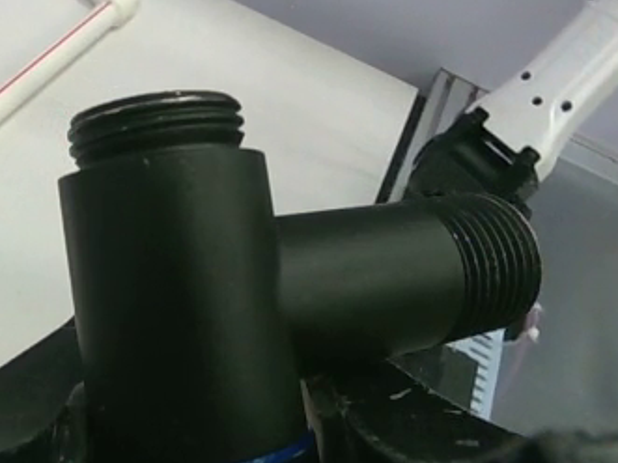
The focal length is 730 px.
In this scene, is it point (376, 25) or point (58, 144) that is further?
point (376, 25)

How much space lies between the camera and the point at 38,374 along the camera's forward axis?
8.0 cm

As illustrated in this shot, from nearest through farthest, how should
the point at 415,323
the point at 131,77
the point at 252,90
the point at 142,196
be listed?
the point at 142,196
the point at 415,323
the point at 131,77
the point at 252,90

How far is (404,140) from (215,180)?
28.20 inches

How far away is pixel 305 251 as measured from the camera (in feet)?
0.28

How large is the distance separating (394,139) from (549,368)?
27.1 centimetres

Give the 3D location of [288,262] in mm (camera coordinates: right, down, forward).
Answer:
(-2, 3, 83)

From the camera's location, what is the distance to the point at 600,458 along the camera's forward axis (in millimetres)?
37

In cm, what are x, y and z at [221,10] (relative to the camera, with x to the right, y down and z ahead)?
(-10.0, -25.2, 81.5)

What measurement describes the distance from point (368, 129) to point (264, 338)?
0.70 m

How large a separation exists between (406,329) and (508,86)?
0.48 metres

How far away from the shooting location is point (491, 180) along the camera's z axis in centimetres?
53.4

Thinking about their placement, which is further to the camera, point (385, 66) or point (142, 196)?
point (385, 66)

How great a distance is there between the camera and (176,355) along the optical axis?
0.232 ft

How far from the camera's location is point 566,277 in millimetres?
713

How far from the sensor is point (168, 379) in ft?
0.23

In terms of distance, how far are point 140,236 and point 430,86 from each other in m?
0.84

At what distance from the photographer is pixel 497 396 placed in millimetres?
594

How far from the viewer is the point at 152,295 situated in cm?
7.1

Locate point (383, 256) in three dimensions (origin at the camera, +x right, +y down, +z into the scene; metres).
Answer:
(0.009, 0.003, 0.091)

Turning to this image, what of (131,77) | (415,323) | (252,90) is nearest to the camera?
(415,323)

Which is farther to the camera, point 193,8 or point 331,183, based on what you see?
point 193,8

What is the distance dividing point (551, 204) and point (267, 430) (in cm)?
74.8
